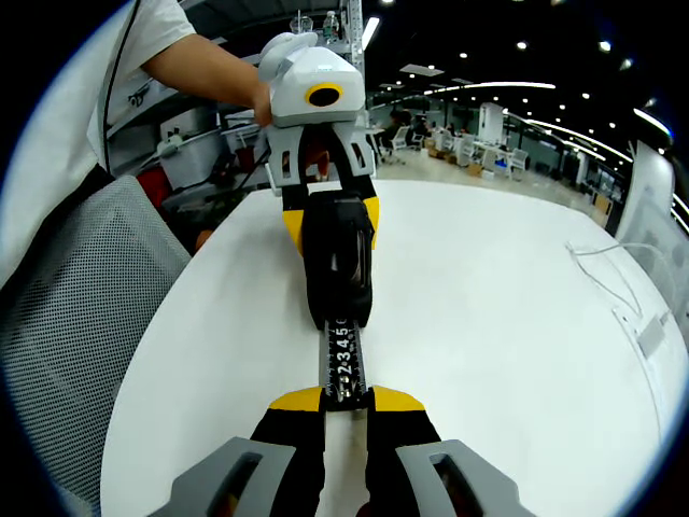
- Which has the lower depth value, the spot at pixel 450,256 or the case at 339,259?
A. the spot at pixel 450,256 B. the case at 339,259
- B
